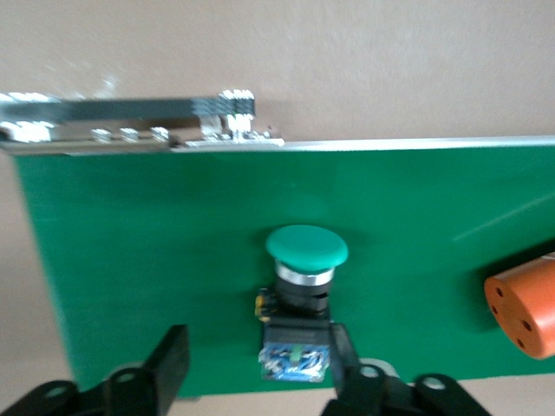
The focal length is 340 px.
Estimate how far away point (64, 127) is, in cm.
16.5
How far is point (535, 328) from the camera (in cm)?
16.5
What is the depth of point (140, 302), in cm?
18.7
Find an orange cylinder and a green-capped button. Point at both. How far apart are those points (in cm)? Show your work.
Orange cylinder: at (521, 292), depth: about 17.0 cm
Green-capped button: at (309, 249), depth: about 16.5 cm
Difference in the image plane: about 11.1 cm
Depth difference = 17.0 - 16.5 = 0.5 cm
Total distance = sqrt(difference in the image plane^2 + depth difference^2) = sqrt(11.1^2 + 0.5^2) = 11.1 cm
